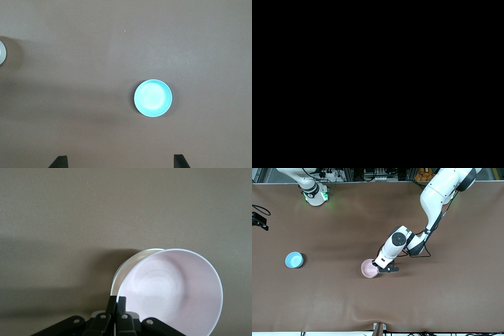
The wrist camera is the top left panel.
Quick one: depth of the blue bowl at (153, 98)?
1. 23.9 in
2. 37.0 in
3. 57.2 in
1. 23.9 in

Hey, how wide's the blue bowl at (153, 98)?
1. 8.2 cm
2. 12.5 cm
2. 12.5 cm

